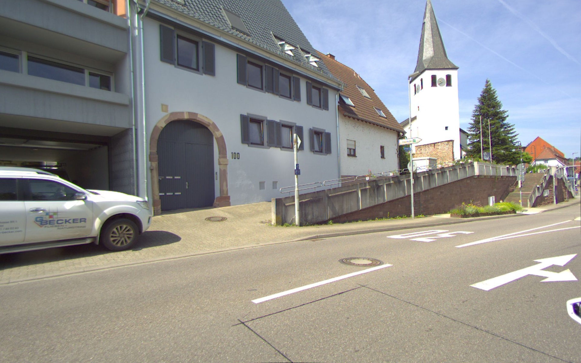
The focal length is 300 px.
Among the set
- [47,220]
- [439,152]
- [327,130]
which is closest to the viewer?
[47,220]

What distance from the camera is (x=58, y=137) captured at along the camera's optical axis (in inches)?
436

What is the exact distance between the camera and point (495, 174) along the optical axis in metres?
35.7

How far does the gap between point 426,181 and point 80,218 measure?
19856 mm

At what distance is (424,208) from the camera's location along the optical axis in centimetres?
2056

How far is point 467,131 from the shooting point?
51.5 metres

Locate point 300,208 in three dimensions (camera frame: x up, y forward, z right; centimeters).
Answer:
(-93, 1155, 30)

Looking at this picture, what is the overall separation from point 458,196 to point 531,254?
21.5 meters

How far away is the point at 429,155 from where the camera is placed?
1520 inches

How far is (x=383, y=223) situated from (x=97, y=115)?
1154 centimetres

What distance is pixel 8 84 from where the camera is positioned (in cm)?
841

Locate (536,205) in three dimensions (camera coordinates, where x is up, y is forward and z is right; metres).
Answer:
(-2.30, 32.81, 26.85)

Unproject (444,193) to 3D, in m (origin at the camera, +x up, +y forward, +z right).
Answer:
(-0.72, 23.60, 12.06)

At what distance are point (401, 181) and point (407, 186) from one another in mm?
866

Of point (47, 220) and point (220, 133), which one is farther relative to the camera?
point (220, 133)

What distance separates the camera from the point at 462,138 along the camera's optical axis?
6002cm

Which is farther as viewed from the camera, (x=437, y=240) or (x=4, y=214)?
(x=437, y=240)

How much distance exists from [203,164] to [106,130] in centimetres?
394

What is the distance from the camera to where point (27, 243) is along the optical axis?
19.3ft

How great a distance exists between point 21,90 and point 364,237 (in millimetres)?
10934

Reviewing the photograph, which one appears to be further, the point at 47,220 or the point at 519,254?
the point at 519,254

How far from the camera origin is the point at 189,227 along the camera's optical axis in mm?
9668

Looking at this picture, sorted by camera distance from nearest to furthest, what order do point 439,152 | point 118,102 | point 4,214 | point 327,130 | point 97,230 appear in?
point 4,214, point 97,230, point 118,102, point 327,130, point 439,152
